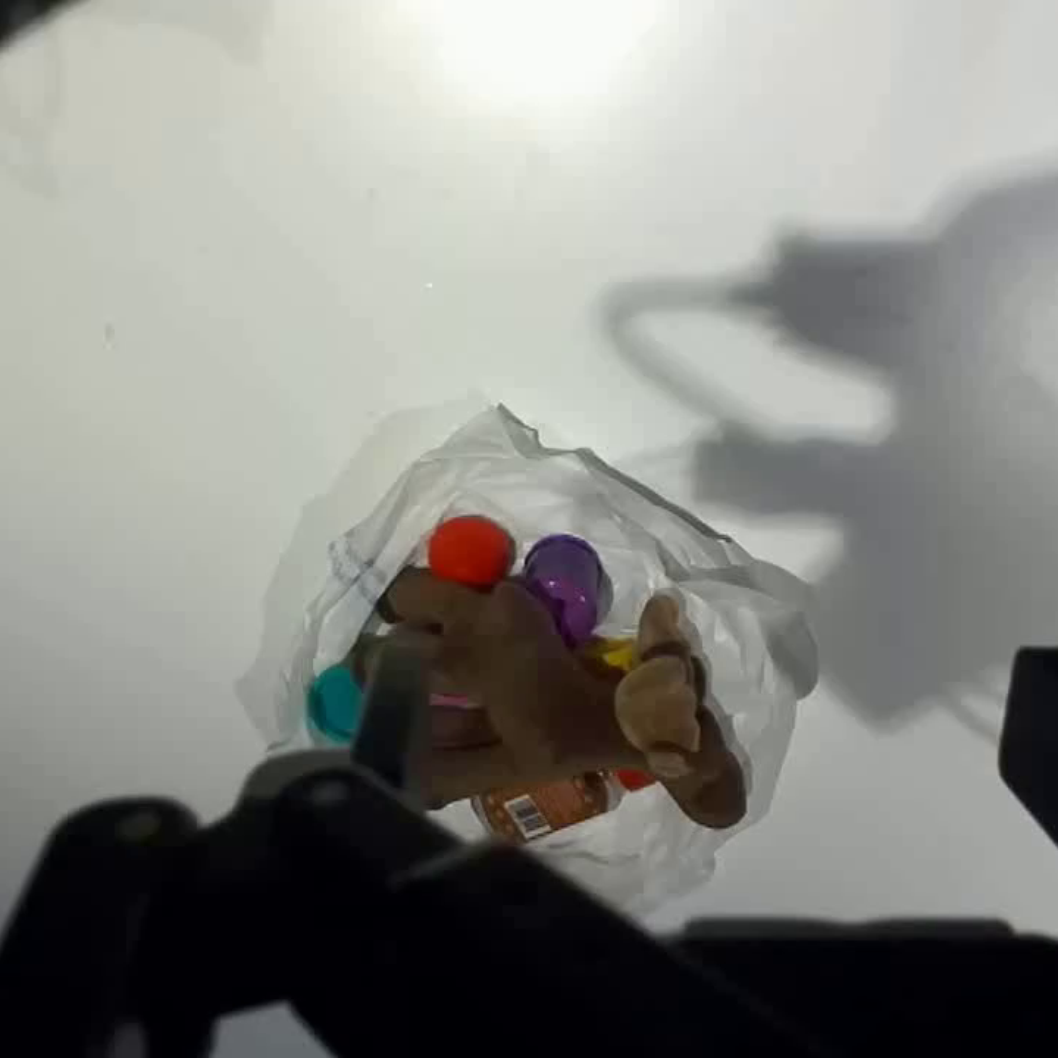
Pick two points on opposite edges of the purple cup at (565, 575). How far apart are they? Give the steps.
True size ≈ 5.5 cm
Endpoints: (542, 540), (597, 622)
Size in the image = √((597 − 542)² + (622 − 540)²) = 99 px
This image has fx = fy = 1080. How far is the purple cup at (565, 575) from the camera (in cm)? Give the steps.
Depth = focal length × true size / size in the image = 1080 × 5.5 / 99 = 60.0 cm
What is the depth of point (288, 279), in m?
0.59
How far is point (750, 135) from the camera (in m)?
0.53
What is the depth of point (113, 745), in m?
0.73
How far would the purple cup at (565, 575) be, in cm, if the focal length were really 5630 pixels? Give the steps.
Depth = focal length × true size / size in the image = 5630 × 5.5 / 99 = 312.8 cm
